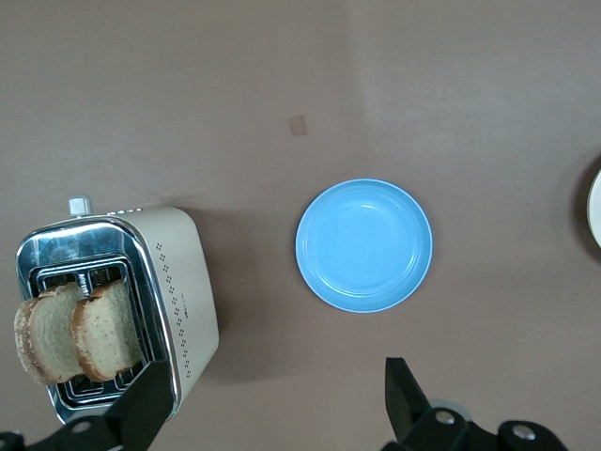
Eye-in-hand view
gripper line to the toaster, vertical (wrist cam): Up by 2.1 cm.
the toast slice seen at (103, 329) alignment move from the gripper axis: Left by 20.0 cm; down by 6.1 cm.
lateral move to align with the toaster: Left by 15.8 cm.
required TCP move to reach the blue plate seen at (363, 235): Right by 10.0 cm; up by 2.0 cm; forward by 38.3 cm.
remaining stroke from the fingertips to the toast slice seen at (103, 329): 21.0 cm.
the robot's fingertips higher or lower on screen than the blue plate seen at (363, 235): Lower.
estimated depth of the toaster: 39.4 cm.
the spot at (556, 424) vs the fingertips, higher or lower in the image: Lower.
